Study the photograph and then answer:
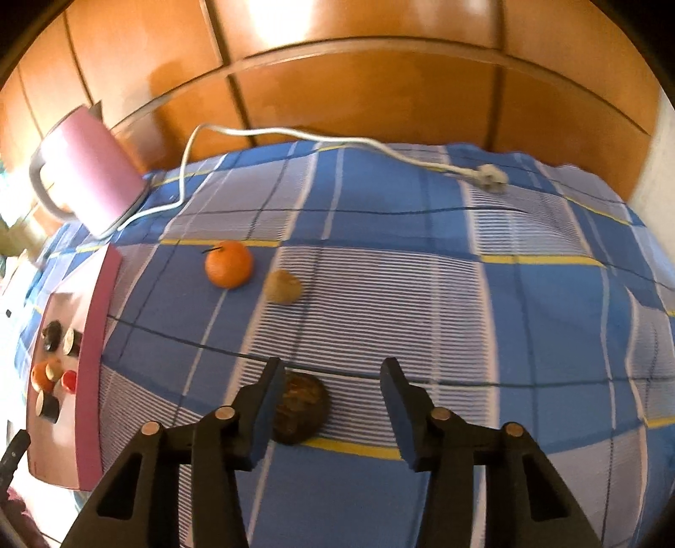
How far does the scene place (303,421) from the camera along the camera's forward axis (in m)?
0.12

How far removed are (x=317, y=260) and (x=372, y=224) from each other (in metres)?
0.06

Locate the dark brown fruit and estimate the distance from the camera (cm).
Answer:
(300, 407), 12.7 cm

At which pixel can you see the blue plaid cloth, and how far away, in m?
[422,295], 0.181 m

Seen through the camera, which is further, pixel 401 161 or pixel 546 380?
pixel 401 161

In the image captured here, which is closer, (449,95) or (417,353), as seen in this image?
(417,353)

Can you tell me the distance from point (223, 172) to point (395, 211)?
0.852 ft

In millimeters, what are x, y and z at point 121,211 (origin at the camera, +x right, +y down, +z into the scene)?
(-346, -137, 306)

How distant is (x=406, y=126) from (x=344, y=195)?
0.578 ft

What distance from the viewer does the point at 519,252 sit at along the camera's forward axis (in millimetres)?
176

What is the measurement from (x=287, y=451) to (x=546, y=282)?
23.0cm

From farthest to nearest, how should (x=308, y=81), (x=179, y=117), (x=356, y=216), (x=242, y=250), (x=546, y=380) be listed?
1. (x=179, y=117)
2. (x=308, y=81)
3. (x=356, y=216)
4. (x=242, y=250)
5. (x=546, y=380)

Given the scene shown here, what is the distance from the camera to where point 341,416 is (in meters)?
0.14

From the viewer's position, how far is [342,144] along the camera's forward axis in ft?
0.93

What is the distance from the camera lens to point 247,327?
185 millimetres

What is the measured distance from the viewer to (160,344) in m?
0.18

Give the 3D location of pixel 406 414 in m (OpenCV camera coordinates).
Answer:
(0.025, 0.040, 0.077)

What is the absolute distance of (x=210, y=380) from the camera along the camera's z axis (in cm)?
16.3

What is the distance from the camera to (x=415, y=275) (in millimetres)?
190
